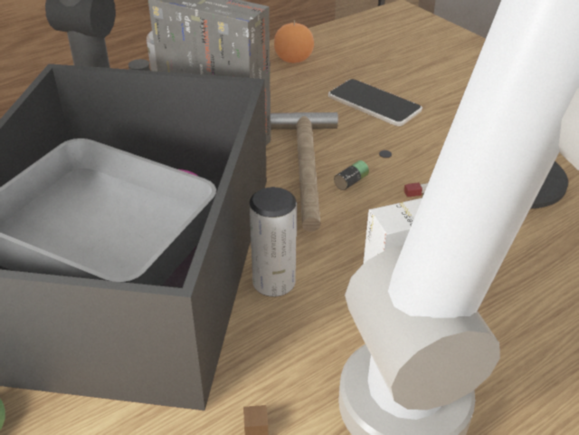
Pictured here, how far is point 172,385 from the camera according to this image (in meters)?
0.688

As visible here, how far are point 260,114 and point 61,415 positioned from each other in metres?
0.435

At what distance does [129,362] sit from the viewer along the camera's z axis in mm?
672

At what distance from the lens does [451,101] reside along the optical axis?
3.917 ft

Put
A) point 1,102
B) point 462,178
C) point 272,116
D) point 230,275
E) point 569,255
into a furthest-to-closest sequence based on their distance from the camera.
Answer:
point 1,102
point 272,116
point 569,255
point 230,275
point 462,178

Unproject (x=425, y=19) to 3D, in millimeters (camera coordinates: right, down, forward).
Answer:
(291, -423, 1459)

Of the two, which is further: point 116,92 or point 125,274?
point 116,92

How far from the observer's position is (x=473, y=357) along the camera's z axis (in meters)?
0.590

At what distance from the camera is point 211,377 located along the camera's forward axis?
2.380ft

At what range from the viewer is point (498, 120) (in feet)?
1.548

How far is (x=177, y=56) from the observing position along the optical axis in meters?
1.007

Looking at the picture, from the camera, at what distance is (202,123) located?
951mm

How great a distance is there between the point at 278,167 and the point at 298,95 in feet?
0.721

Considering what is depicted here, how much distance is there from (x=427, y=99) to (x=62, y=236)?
702 millimetres

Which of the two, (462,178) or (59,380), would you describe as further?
(59,380)

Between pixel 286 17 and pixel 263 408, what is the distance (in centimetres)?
121.9

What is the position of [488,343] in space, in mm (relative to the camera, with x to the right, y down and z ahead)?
(171, 107, 583)
